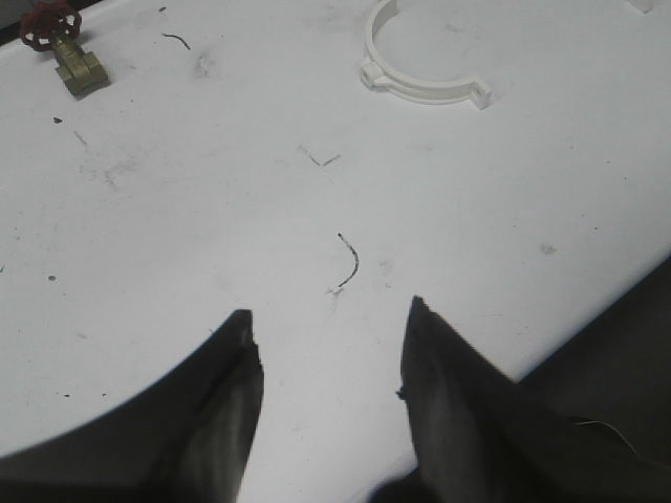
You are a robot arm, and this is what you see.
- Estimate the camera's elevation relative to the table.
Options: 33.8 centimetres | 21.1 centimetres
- 33.8 centimetres
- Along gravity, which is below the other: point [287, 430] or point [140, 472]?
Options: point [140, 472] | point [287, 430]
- point [287, 430]
